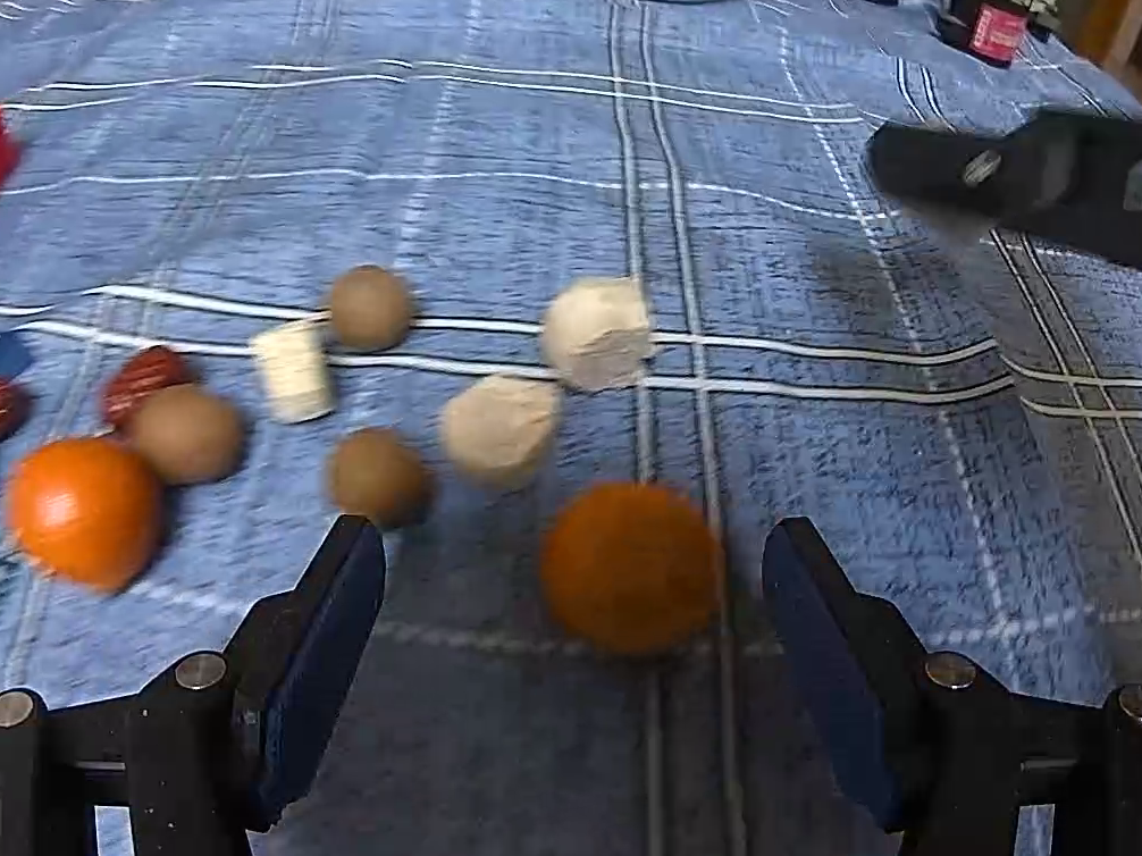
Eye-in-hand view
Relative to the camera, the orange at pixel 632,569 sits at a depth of 5 in.
